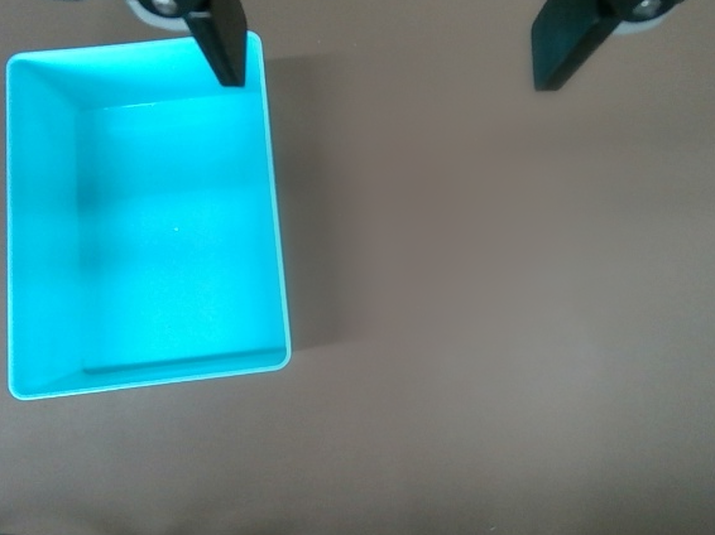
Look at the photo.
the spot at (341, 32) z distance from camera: 57.1 centimetres
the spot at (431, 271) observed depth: 53.8 centimetres
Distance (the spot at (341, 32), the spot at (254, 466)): 49.7 centimetres
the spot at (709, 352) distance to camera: 53.8 centimetres
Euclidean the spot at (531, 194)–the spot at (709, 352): 25.9 centimetres
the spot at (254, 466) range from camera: 50.7 centimetres
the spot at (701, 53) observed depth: 58.2 centimetres
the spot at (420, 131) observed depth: 55.8 centimetres
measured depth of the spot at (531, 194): 55.3 centimetres
